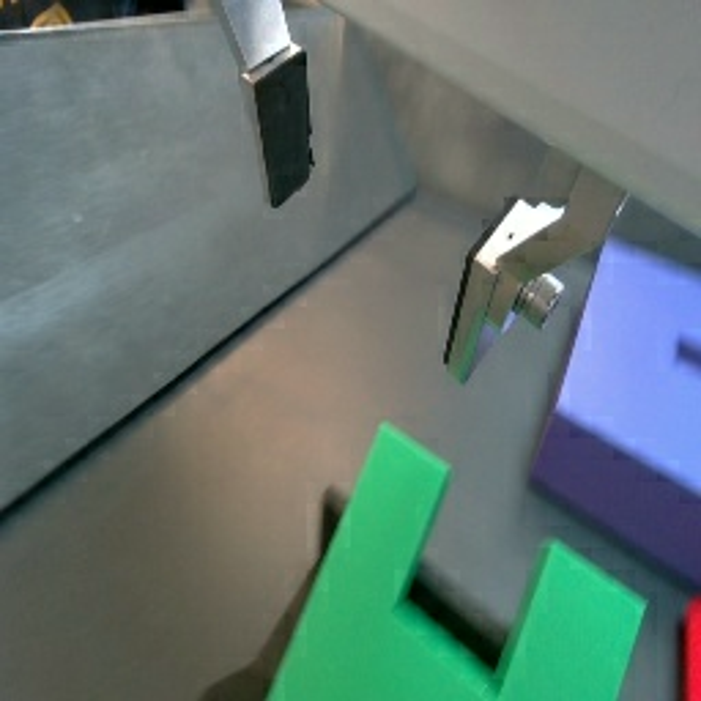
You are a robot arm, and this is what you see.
1. how much further is the surface at (442,294) than the surface at (36,157) from the cam
Use mm.
It's 150 mm deeper.
2. For this image, determine the depth of the surface at (431,639). Use mm.
Maybe 158 mm.
3. Length of the straight line joining the surface at (225,286) and the surface at (319,236)? Use mm.
It's about 119 mm.
4. In the actual world, the surface at (36,157) is how far from the surface at (431,639)? Use mm.
Best guess: 317 mm.
5. I need to know which is nearer the camera, the surface at (319,236) or the surface at (179,116).
That would be the surface at (179,116).
6. Depth of the surface at (94,305) from the viewer? Use mm.
The depth is 282 mm.
7. The surface at (94,305) to the surface at (442,294), how far? Use mm.
304 mm
8. What's the depth of the surface at (225,286) in this frame? Use mm.
About 350 mm.
